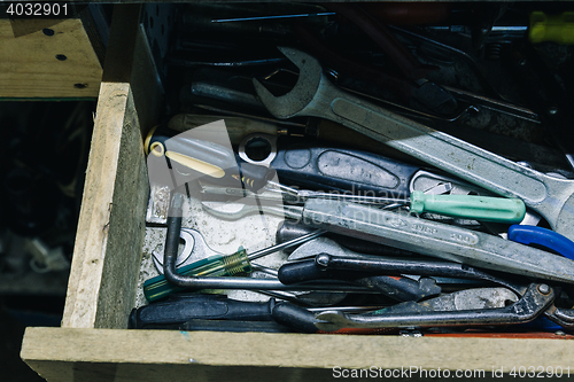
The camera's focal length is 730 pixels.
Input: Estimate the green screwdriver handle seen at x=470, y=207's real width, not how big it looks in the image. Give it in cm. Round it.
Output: For the green screwdriver handle seen at x=470, y=207, the width is 2cm.
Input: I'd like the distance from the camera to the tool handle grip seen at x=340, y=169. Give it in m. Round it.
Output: The camera is separated from the tool handle grip seen at x=340, y=169 by 0.65m.
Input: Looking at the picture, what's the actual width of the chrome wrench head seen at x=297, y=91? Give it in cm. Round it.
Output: The width of the chrome wrench head seen at x=297, y=91 is 6cm.
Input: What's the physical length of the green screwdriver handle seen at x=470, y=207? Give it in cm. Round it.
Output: Taking its longest dimension, the green screwdriver handle seen at x=470, y=207 measures about 10cm.
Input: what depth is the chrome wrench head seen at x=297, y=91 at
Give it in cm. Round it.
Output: The distance from the camera to the chrome wrench head seen at x=297, y=91 is 66cm.
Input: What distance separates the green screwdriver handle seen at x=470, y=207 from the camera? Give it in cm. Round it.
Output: The range from the camera to the green screwdriver handle seen at x=470, y=207 is 61cm.
